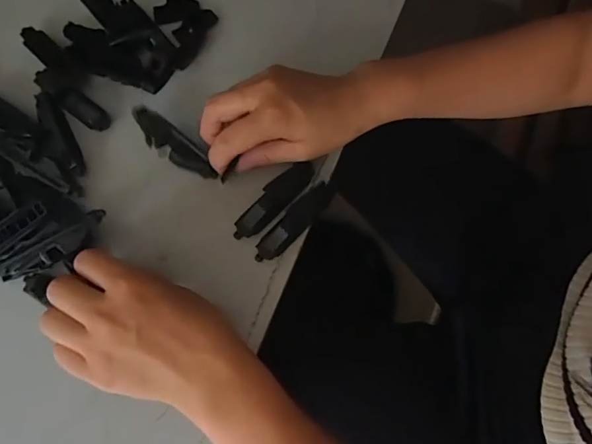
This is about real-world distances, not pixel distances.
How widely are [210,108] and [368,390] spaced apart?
31.6cm

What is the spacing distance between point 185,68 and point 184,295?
0.210 m

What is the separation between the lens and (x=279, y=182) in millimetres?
356

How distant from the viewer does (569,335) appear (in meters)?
0.346

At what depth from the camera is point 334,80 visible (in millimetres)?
348

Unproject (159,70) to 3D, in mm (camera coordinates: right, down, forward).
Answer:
(-119, -132, 392)

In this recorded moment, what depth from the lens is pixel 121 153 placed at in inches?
14.73

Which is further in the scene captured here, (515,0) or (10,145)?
(515,0)

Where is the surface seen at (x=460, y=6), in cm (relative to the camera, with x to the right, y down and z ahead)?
(39.6, -51.9, 108.8)

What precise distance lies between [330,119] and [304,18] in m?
0.141

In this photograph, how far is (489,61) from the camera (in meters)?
0.346

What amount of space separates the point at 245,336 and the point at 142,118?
19.2 cm

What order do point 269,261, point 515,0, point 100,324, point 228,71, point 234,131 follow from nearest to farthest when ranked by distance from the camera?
point 100,324, point 234,131, point 269,261, point 228,71, point 515,0

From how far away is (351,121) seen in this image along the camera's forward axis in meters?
0.336

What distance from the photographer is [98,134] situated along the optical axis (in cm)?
37.7

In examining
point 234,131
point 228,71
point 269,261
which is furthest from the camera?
point 228,71

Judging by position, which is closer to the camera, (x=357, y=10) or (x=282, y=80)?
(x=282, y=80)

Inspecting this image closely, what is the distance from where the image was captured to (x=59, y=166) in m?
0.351

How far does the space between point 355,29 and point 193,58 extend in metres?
0.150

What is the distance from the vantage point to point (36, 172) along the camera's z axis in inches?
13.70

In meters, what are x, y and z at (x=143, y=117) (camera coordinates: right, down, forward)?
(-0.123, -0.085, 0.364)

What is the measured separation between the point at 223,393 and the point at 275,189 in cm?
15.8

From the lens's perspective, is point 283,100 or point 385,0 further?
point 385,0
